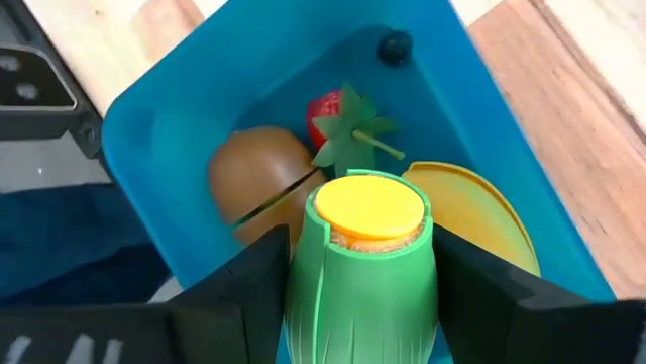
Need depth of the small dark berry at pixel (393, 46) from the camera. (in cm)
14.4 centimeters
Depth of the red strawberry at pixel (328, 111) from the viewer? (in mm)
134 millimeters
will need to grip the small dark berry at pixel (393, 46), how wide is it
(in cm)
1.5 centimeters
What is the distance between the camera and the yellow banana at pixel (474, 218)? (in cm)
12.5 centimeters
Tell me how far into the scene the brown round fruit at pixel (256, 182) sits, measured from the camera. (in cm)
13.4 centimeters
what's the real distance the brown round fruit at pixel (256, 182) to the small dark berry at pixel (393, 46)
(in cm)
8.4 centimeters
